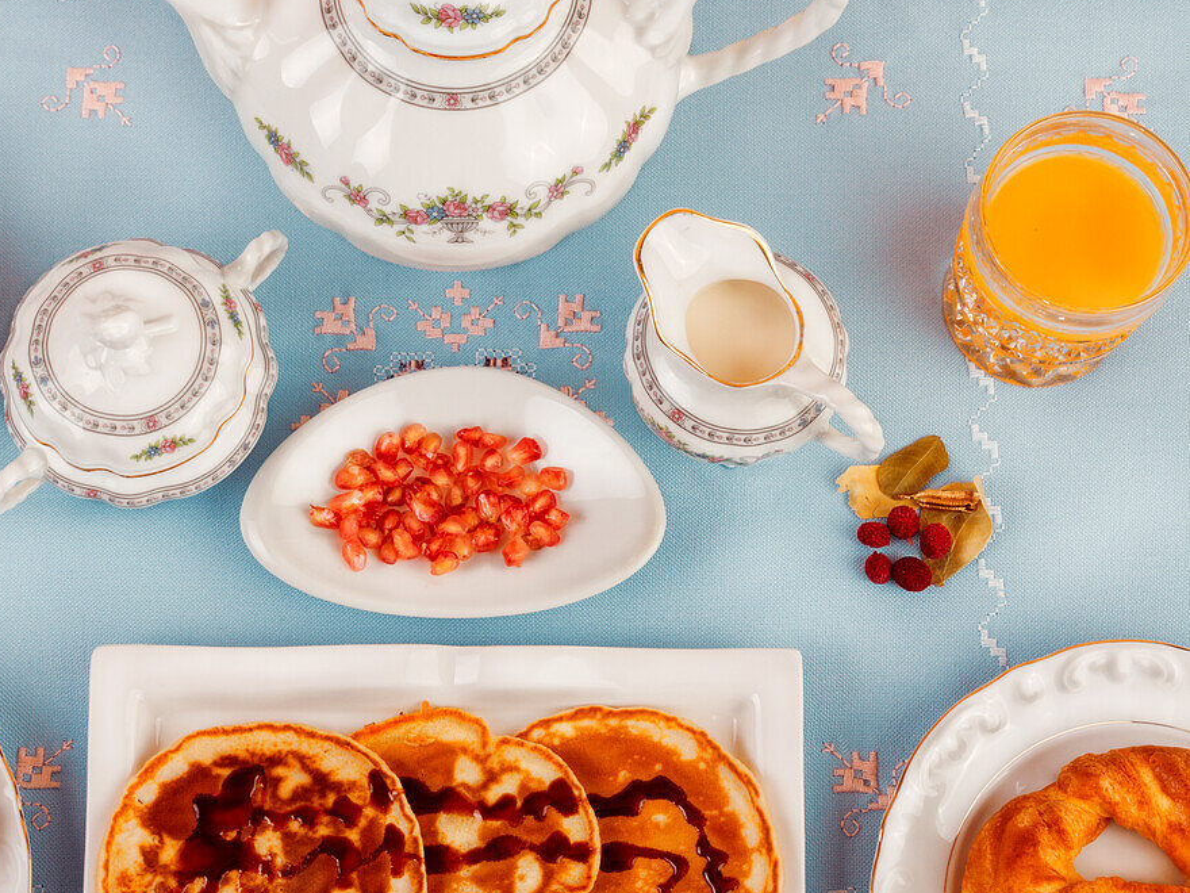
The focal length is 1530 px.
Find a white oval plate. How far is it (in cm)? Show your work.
Location: (484, 578)
Edges: (246, 501), (663, 497)
Apparent size = √((663 − 246)² + (501 − 497)²) = 417 px
Physical size ≈ 15.4 cm
Depth = focal length × physical size / apparent size = 1530 × 15.4 / 417 = 56.5 cm
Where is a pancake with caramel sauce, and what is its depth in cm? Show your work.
Location: (263, 849)
Edges: (102, 851), (419, 843)
Apparent size = √((419 − 102)² + (851 − 843)²) = 317 px
Physical size ≈ 11.2 cm
Depth = focal length × physical size / apparent size = 1530 × 11.2 / 317 = 54.1 cm
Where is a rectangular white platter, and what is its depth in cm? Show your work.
Location: (456, 681)
Edges: (92, 704), (801, 723)
Apparent size = √((801 − 92)² + (723 − 704)²) = 709 px
Physical size ≈ 26.0 cm
Depth = focal length × physical size / apparent size = 1530 × 26.0 / 709 = 56.1 cm
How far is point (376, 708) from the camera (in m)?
0.565
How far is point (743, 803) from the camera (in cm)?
54.4
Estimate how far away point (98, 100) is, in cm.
59.7
